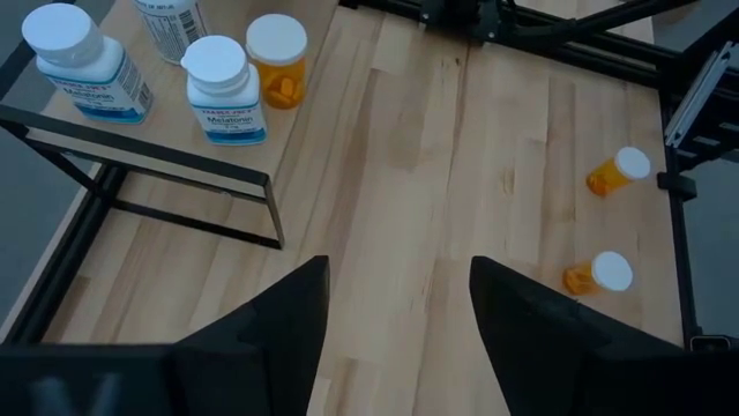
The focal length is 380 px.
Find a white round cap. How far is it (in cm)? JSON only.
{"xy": [275, 32], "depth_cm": 28.1}
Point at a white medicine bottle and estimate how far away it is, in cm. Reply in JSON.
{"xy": [173, 16], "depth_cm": 29.6}
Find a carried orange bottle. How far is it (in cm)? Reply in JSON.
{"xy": [627, 168], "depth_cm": 47.5}
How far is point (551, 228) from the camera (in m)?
0.503
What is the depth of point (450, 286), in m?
0.455
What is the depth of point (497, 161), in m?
0.528
